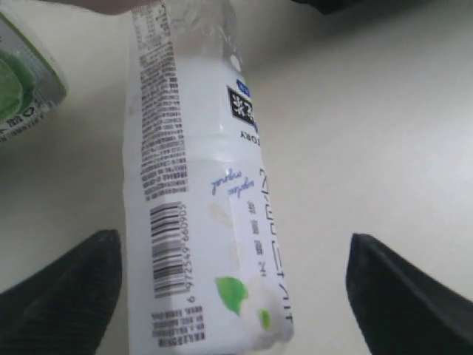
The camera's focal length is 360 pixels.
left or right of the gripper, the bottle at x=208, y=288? Left.
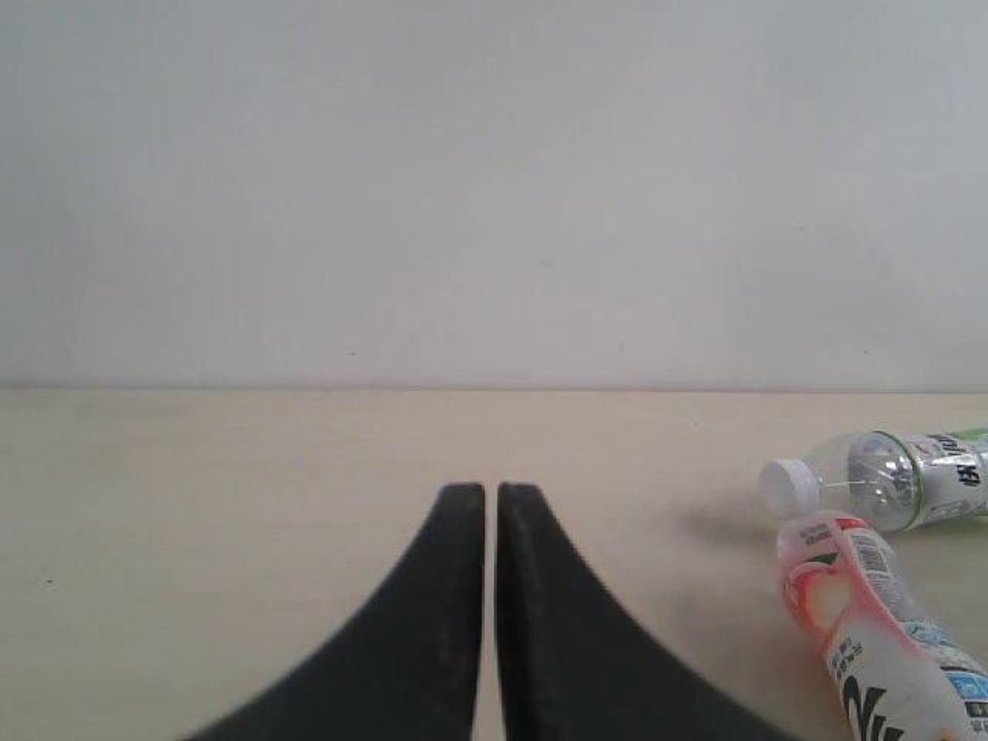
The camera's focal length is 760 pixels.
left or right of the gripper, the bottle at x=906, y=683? Right.
